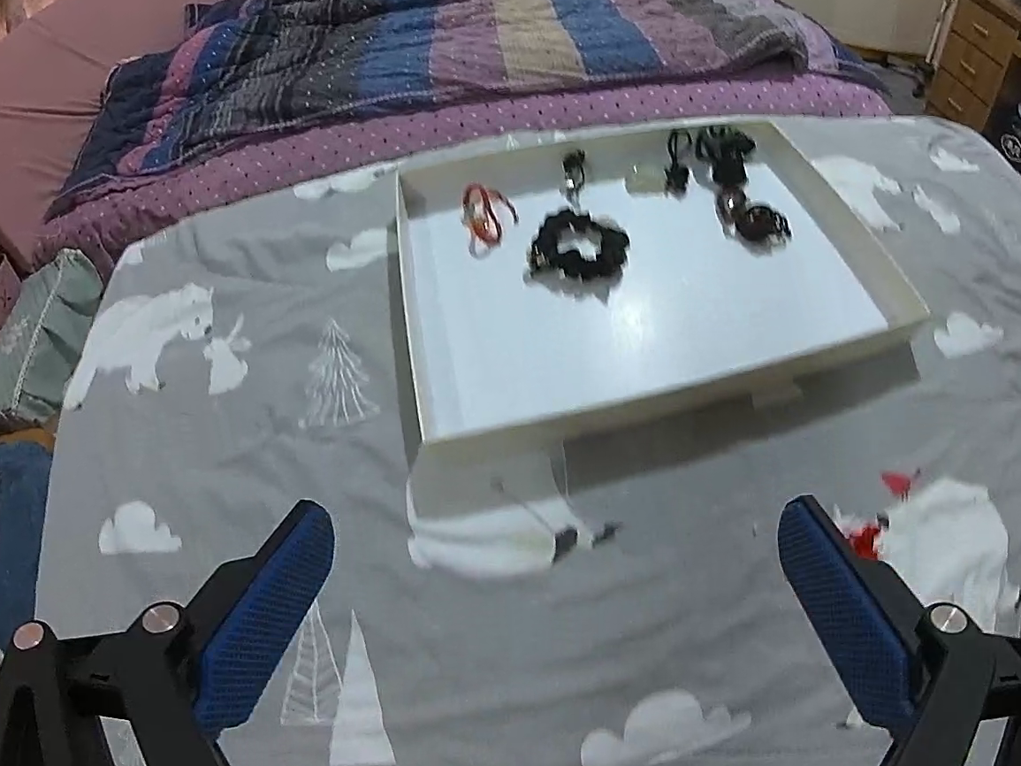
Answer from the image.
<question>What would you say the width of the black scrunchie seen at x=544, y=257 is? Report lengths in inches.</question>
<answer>2.5</answer>
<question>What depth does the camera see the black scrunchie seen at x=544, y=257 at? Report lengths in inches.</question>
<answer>14.2</answer>
